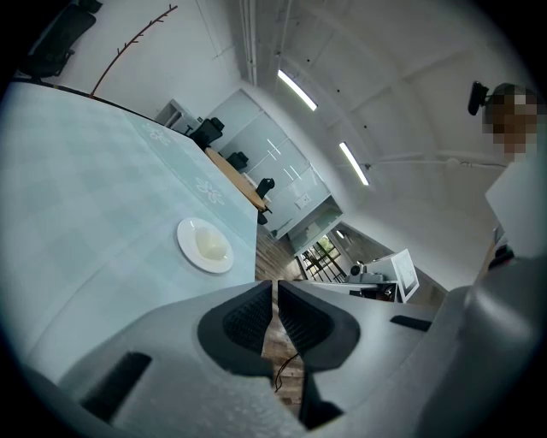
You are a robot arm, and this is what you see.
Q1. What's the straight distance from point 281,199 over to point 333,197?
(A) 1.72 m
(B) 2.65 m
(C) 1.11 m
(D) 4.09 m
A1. A

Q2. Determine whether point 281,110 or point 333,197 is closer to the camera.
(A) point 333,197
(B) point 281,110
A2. B

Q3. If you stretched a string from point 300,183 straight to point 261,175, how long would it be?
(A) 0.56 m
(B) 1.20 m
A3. B

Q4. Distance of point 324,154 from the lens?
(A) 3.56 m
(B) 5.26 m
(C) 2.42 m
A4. A

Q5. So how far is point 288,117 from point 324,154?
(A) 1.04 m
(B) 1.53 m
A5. B

